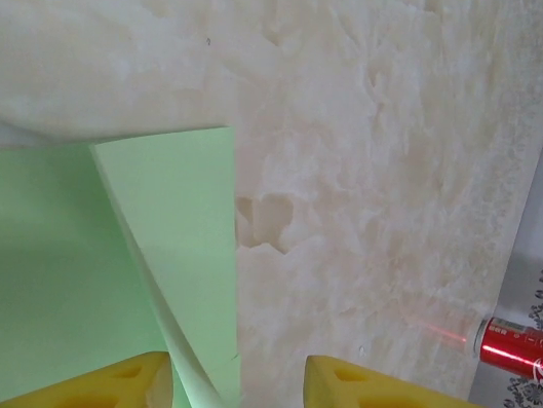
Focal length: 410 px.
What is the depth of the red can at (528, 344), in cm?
54.7
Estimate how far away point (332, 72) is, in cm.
19.7
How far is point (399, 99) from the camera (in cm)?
25.2
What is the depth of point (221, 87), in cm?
15.1
